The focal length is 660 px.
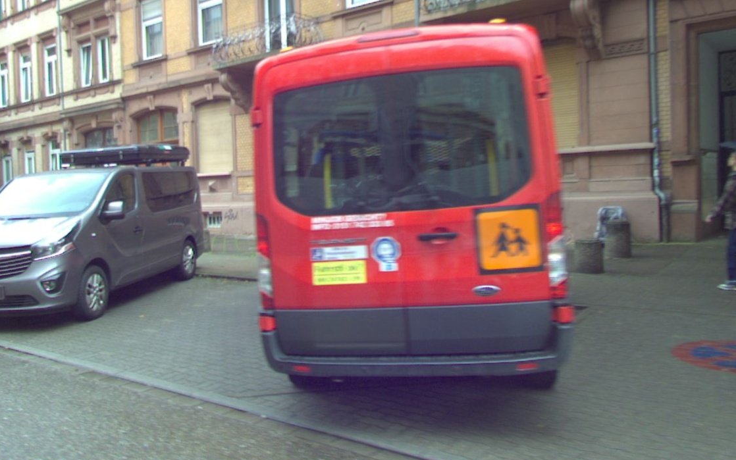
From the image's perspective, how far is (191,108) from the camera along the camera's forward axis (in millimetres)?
19410

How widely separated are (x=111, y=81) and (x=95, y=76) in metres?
1.24

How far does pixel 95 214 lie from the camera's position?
789cm

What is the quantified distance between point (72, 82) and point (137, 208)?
1611cm

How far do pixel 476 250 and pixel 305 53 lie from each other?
5.21 feet

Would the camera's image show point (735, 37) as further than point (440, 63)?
Yes

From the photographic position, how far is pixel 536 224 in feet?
13.3

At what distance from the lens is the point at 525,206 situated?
4044 mm

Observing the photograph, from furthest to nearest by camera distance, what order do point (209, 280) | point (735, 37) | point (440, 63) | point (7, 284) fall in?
point (735, 37) > point (209, 280) > point (7, 284) > point (440, 63)

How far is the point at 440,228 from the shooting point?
13.3 ft

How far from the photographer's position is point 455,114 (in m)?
4.12

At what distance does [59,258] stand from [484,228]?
542cm

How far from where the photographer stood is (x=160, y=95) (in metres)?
20.1

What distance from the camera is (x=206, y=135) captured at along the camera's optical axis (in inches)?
762

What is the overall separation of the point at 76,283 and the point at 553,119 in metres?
5.83

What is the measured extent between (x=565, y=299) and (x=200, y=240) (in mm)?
8484

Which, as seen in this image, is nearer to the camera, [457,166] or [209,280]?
[457,166]

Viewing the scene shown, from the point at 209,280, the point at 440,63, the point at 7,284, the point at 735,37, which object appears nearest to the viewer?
the point at 440,63

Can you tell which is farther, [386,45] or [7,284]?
[7,284]

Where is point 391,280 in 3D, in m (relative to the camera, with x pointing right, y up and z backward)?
(0.13, -0.29, -4.05)

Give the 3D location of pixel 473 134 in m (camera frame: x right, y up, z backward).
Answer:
(0.62, 0.56, -4.11)

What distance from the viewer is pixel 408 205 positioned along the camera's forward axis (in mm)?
4103

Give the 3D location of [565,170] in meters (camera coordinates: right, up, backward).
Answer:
(1.11, 0.34, -3.97)
